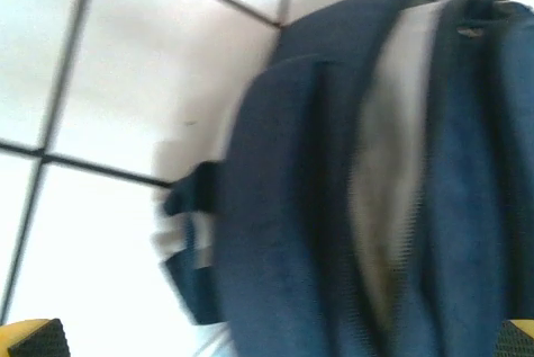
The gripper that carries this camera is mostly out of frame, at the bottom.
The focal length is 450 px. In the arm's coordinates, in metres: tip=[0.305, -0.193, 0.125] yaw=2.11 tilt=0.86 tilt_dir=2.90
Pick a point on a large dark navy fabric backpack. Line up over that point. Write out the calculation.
Large dark navy fabric backpack: at (456, 246)
Spot straight below the gripper: (103, 284)
Error right in the picture: about 0.104 m
Error up in the picture: about 0.017 m
Picture right, in the arm's axes = (cos(yaw), sin(yaw)) = (cos(2.11), sin(2.11)) = (-0.513, 0.858)
Picture up, in the arm's axes = (-sin(yaw), cos(yaw)) = (-0.858, -0.513)
Move = error right * picture right + error up * picture up = 0.104 * (-0.513, 0.858) + 0.017 * (-0.858, -0.513) = (-0.068, 0.081) m
Goal = tip + move = (0.305, -0.193) + (-0.068, 0.081) = (0.237, -0.112) m
Length of the move = sqrt((-0.068)^2 + 0.081^2) = 0.106 m
Lined up before the move (within 0.02 m)? 0.106 >= 0.02, so no
